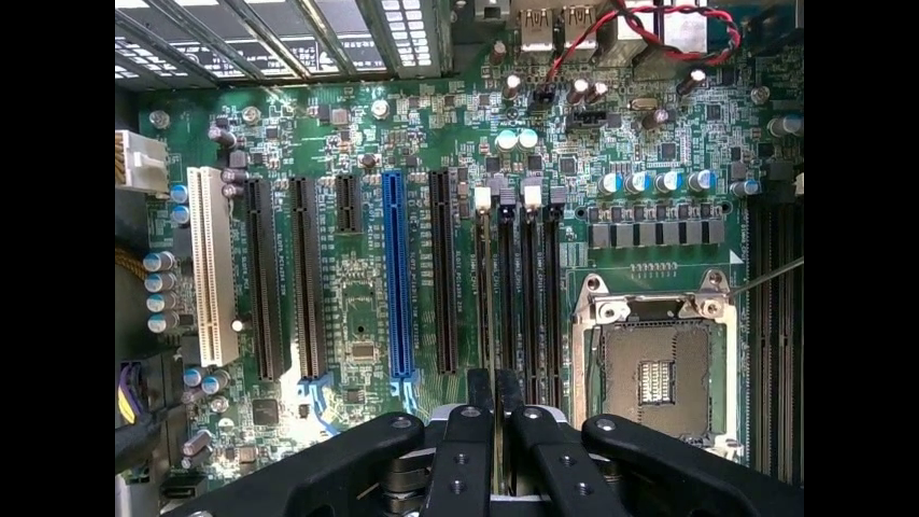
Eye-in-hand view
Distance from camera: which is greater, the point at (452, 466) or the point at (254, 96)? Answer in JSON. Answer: {"answer": "point at (254, 96)"}
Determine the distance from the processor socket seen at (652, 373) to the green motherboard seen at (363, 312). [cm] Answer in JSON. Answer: {"answer_cm": 13.8}
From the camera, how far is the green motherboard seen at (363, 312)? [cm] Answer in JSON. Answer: {"answer_cm": 19.8}
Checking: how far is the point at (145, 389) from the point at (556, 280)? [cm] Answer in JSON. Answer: {"answer_cm": 18.1}
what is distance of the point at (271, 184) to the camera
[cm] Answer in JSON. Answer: {"answer_cm": 19.4}
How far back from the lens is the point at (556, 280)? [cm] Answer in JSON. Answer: {"answer_cm": 19.2}
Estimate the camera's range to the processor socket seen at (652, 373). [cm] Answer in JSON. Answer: {"answer_cm": 19.6}
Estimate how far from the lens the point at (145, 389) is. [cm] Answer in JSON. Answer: {"answer_cm": 17.3}
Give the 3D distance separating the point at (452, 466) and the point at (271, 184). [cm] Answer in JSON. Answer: {"answer_cm": 16.0}
